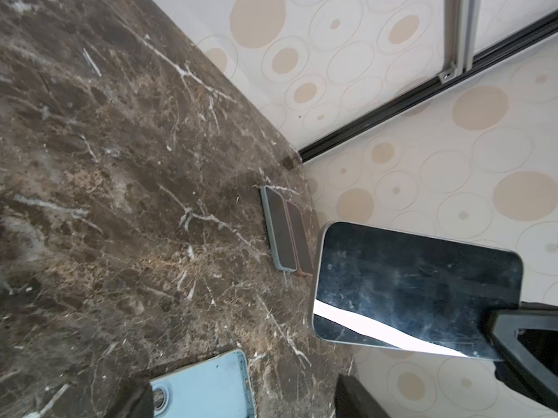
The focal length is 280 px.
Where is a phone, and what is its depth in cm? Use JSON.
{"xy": [281, 244], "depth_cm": 49.3}
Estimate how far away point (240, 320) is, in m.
0.345
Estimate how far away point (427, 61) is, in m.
0.649
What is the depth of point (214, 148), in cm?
41.8
